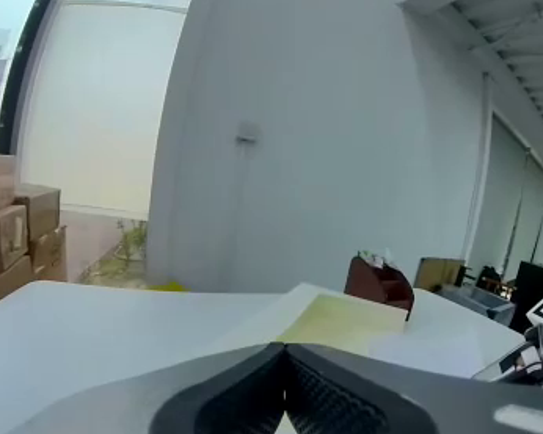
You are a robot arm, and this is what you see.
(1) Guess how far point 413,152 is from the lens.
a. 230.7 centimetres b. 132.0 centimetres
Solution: b.
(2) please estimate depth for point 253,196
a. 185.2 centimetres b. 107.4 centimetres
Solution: b.
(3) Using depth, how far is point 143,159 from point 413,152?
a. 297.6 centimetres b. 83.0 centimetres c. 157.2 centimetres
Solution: c.
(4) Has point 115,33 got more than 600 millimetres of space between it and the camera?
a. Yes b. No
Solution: a.
